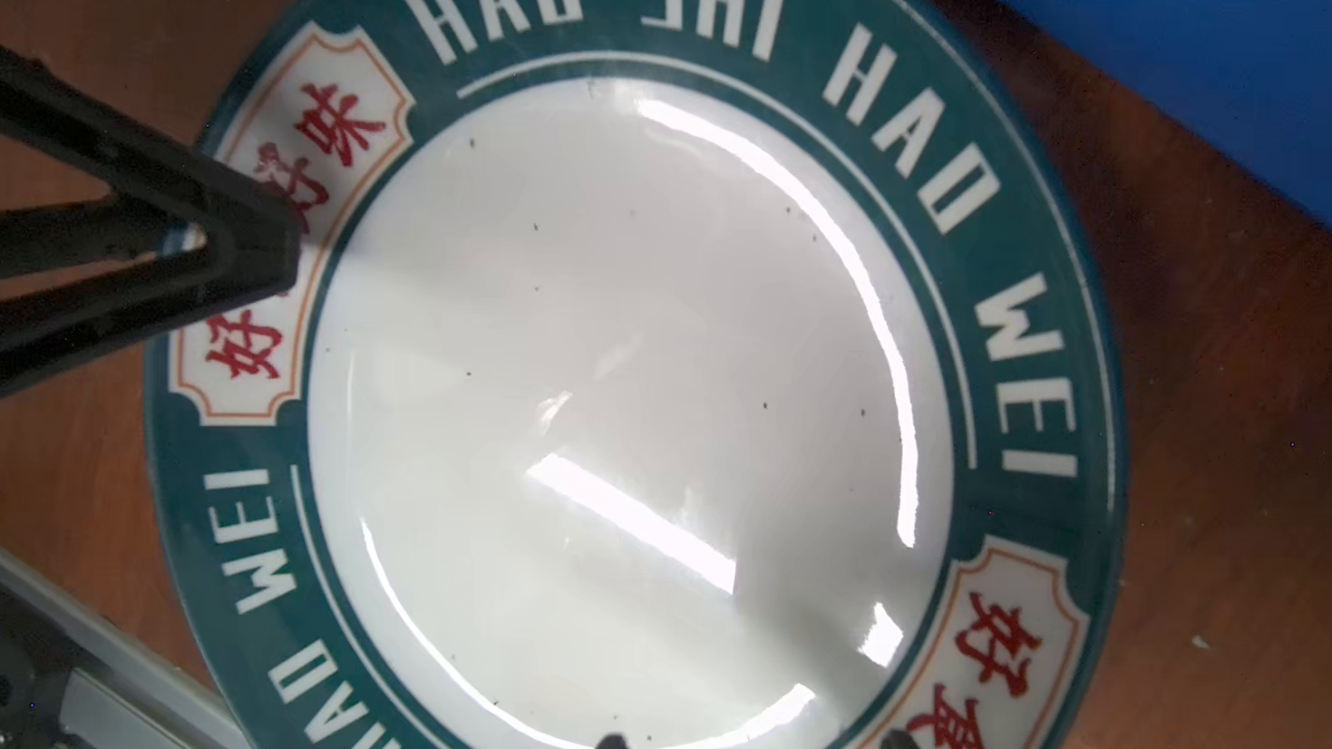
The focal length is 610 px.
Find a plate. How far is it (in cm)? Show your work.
Location: (654, 446)
Edges: (149, 431), (1121, 431)
Size in pixels = 1121 − 149 = 972 px
True size ≈ 20.0 cm
Depth = focal length × true size ÷ size in pixels = 610 × 20.0 ÷ 972 = 12.6 cm
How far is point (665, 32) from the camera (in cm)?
11.5
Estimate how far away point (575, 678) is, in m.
0.14
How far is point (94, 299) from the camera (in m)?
0.10
